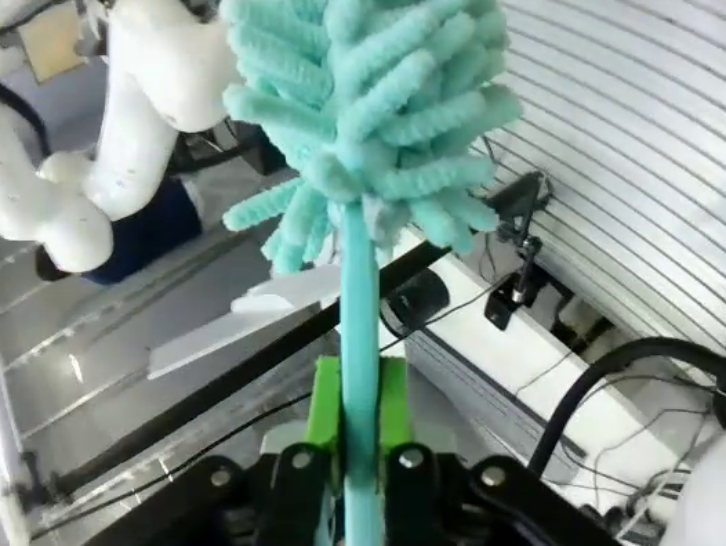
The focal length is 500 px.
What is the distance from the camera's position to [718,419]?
0.55 metres

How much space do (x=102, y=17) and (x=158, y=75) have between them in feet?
7.29

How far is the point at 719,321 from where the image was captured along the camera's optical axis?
1.687 feet

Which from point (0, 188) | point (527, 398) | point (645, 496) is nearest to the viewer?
point (0, 188)

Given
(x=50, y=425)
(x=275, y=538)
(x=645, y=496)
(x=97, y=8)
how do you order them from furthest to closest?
(x=50, y=425), (x=97, y=8), (x=645, y=496), (x=275, y=538)

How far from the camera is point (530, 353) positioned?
0.71m

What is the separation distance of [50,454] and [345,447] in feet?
10.17

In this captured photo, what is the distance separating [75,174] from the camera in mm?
693

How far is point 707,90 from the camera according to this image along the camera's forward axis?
39.7cm

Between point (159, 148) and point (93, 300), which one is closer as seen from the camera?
point (159, 148)

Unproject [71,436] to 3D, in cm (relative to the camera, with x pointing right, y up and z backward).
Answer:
(-175.1, -99.7, -254.4)

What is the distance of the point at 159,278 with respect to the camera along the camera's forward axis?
370.9cm

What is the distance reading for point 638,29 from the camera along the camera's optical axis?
0.43m

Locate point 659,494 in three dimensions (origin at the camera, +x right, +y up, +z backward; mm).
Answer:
(430, -319, -583)

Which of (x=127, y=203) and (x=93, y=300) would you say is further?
(x=93, y=300)

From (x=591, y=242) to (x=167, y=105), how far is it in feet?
1.90

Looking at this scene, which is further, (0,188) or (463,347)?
(463,347)

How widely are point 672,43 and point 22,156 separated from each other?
82.2 cm

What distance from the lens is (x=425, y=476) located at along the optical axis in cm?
9.3

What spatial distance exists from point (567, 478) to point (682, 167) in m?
0.55

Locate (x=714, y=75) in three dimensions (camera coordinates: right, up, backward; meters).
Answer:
(0.353, 0.193, -0.382)

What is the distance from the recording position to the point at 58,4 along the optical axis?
6.795ft

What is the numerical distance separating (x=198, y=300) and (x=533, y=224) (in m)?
3.50
